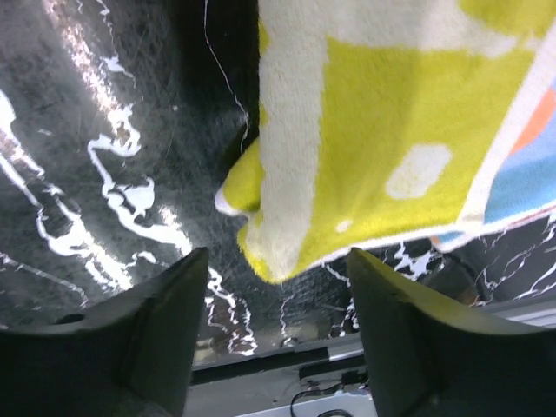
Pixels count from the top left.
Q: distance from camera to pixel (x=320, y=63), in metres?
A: 0.102m, roughly.
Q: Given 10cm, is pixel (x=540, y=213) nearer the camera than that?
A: No
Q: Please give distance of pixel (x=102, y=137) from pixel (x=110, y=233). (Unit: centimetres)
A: 5.6cm
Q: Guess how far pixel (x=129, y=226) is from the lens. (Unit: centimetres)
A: Depth: 16.6cm.
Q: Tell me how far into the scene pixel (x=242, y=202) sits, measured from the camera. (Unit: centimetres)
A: Roughly 14.8cm.
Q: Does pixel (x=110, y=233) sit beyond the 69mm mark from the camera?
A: Yes
